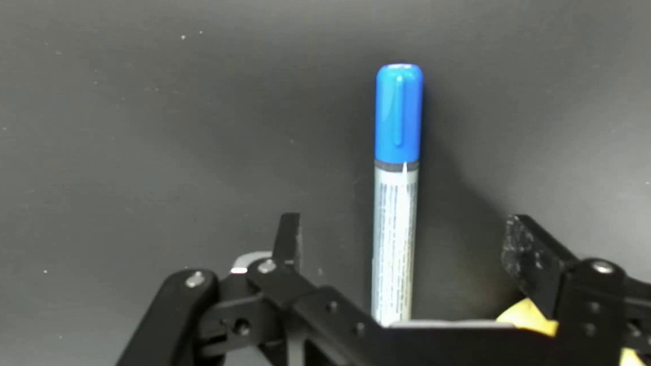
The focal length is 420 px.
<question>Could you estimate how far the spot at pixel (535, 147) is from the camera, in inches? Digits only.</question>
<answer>7</answer>
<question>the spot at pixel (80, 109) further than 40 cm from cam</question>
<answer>No</answer>
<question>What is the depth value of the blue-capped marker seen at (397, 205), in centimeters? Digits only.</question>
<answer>18</answer>
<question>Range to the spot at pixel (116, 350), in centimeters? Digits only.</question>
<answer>24</answer>
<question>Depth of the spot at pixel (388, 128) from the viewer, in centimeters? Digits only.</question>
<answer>16</answer>
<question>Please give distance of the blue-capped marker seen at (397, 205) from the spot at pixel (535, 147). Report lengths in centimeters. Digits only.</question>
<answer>6</answer>
